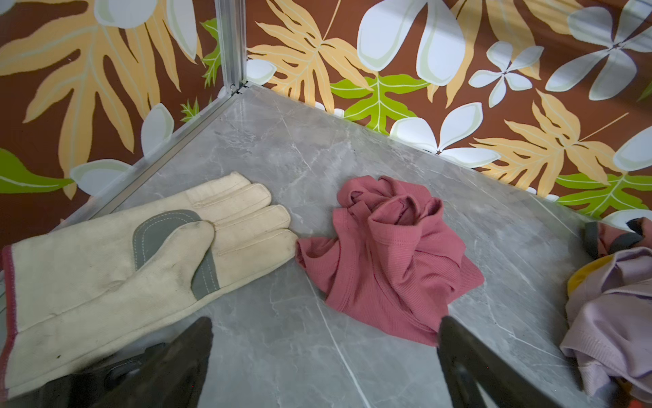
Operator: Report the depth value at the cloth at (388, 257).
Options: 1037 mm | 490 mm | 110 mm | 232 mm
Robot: 232 mm
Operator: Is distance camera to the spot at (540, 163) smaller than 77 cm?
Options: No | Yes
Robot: Yes
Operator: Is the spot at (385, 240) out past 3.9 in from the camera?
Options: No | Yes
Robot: Yes
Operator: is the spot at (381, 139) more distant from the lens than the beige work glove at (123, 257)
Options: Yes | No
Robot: Yes
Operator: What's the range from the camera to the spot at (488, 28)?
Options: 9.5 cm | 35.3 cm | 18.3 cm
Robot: 35.3 cm
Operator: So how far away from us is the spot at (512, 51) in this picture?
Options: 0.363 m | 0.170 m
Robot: 0.363 m
